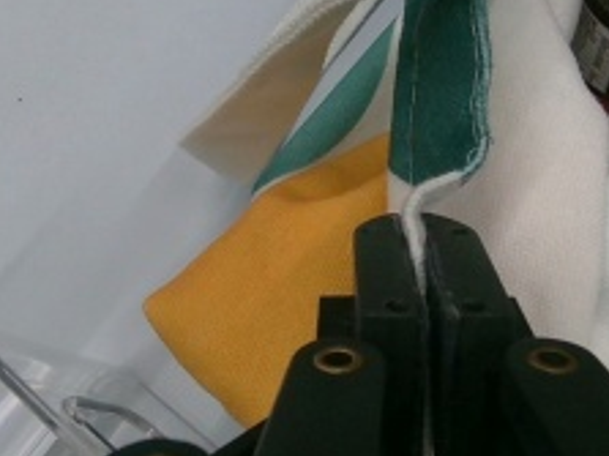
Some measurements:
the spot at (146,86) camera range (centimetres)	23.3
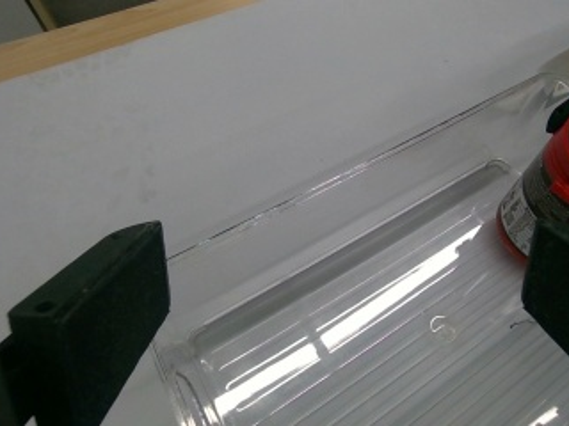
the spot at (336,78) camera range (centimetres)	33.6
